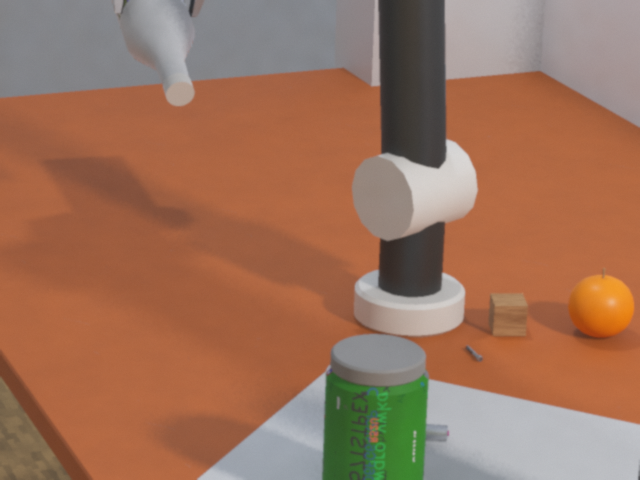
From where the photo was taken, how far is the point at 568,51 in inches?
119.61

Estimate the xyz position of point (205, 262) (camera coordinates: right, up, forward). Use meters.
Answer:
(-0.122, -0.024, 2.387)

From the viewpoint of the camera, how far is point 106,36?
14.806 ft

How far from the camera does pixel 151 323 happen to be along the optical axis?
2.225 m

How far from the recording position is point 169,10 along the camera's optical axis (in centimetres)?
239.5

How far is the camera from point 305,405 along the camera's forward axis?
80.75 inches

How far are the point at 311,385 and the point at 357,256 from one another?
1.144ft

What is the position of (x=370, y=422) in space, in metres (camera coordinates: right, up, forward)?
(0.041, -0.147, 1.804)

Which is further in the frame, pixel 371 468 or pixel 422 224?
pixel 422 224

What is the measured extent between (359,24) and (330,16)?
4.570 ft

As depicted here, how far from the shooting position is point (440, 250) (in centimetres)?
221.8

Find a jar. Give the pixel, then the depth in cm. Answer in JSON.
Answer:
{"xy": [375, 409], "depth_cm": 180.0}

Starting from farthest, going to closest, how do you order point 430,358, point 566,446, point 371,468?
point 430,358, point 566,446, point 371,468

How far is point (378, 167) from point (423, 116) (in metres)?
0.067

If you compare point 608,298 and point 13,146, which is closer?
point 608,298

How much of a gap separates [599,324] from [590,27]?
0.863 metres

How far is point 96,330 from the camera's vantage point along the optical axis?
220.4 cm

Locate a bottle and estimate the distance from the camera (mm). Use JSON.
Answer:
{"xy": [161, 42], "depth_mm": 2373}

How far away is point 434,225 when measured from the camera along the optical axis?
2.199 meters
